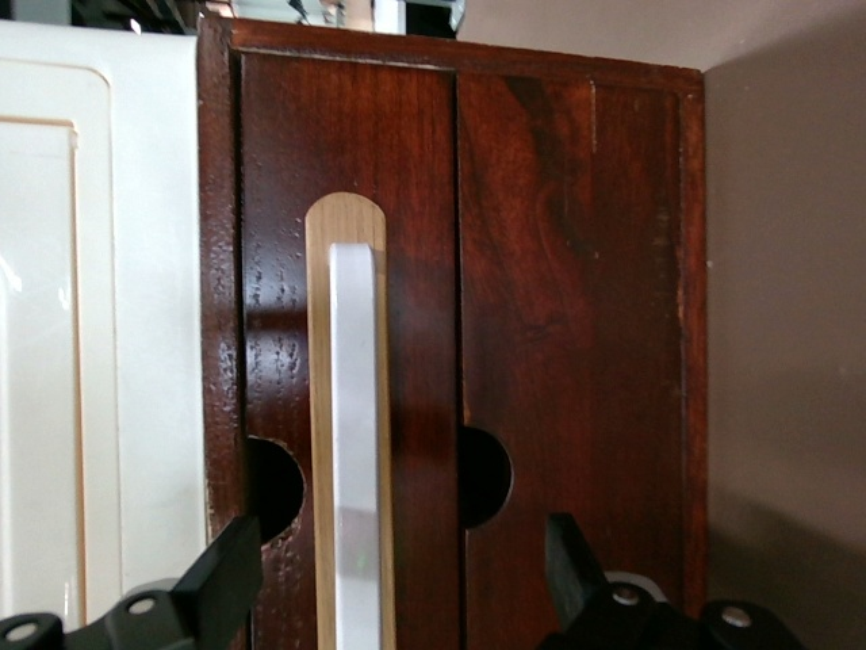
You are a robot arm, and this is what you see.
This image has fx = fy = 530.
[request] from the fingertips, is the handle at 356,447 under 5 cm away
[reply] yes
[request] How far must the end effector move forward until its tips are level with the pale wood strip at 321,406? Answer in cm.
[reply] about 3.0 cm
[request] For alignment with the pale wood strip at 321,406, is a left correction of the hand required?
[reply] yes
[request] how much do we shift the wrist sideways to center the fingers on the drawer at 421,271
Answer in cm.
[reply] right 0.7 cm
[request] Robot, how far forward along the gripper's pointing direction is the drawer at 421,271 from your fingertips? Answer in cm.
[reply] about 4.7 cm
